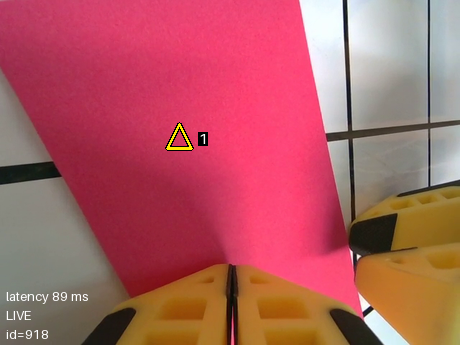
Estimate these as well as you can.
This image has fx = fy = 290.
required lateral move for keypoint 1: Left
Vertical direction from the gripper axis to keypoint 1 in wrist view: Up
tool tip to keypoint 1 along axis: 14 mm
